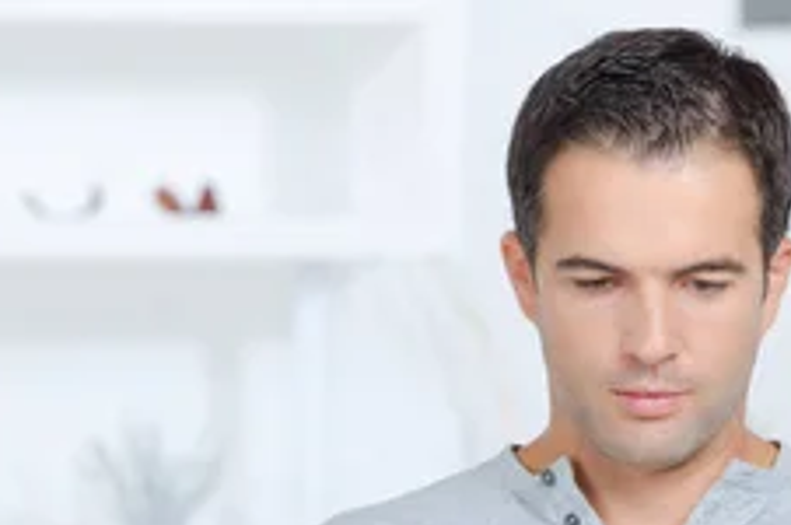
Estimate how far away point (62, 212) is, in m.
7.368
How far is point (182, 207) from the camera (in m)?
7.279
